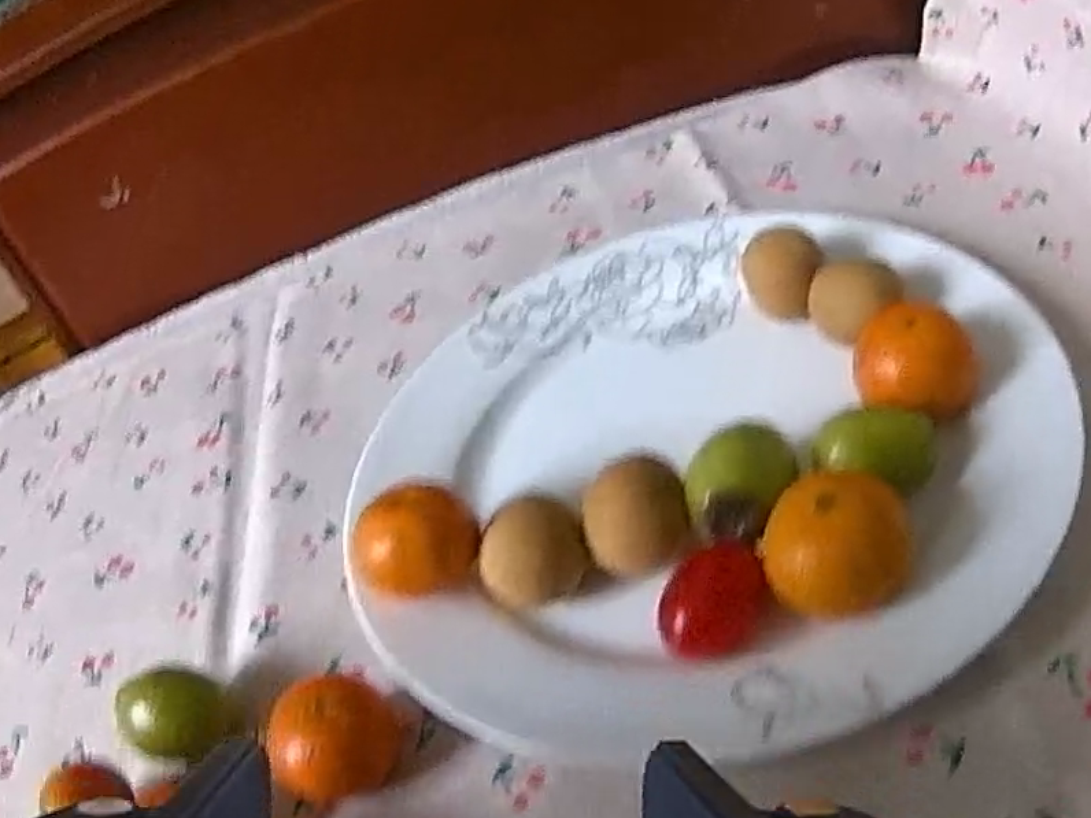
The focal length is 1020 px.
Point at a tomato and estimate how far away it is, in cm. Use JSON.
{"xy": [712, 598], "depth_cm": 22.1}
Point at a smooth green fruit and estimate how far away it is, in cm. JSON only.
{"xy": [172, 710], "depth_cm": 26.2}
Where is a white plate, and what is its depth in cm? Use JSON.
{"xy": [636, 344], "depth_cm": 31.5}
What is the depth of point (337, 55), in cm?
38.1
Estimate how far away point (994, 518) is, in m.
0.212
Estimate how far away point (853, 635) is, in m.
0.209
